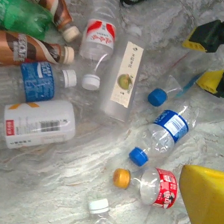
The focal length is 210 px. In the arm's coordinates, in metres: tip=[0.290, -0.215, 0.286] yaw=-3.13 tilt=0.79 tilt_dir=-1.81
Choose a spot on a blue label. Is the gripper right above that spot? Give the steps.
Blue label: pixel (37, 82)
Spot straight below the gripper: (46, 169)
Error right in the image ≈ -0.026 m
Error up in the image ≈ 0.126 m
Image right, in the arm's axes = (cos(yaw), sin(yaw)) = (cos(-3.13), sin(-3.13)) = (-1.000, -0.012)
Image up, in the arm's axes = (-sin(yaw), cos(yaw)) = (0.012, -1.000)
Move = error right × image right + error up × image up = -0.026 × (-1.000, -0.012) + 0.126 × (0.012, -1.000) = (0.028, -0.126) m
Goal = tip + move = (0.290, -0.215) + (0.028, -0.126) = (0.318, -0.341) m
Distance to move = √(0.028² + (-0.126)²) = 0.129 m
Lined up (within 0.02 m)? 0.129 ≥ 0.02, so no
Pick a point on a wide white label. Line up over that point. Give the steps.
Wide white label: pixel (39, 124)
Spot straight below the gripper: (46, 169)
Error right in the image ≈ -0.017 m
Error up in the image ≈ 0.061 m
Image right, in the arm's axes = (cos(yaw), sin(yaw)) = (cos(-3.13), sin(-3.13)) = (-1.000, -0.012)
Image up, in the arm's axes = (-sin(yaw), cos(yaw)) = (0.012, -1.000)
Move = error right × image right + error up × image up = -0.017 × (-1.000, -0.012) + 0.061 × (0.012, -1.000) = (0.018, -0.061) m
Goal = tip + move = (0.290, -0.215) + (0.018, -0.061) = (0.308, -0.276) m
Distance to move = √(0.018² + (-0.061)²) = 0.064 m
Lined up to begin with (within 0.02 m)? 0.064 ≥ 0.02, so no
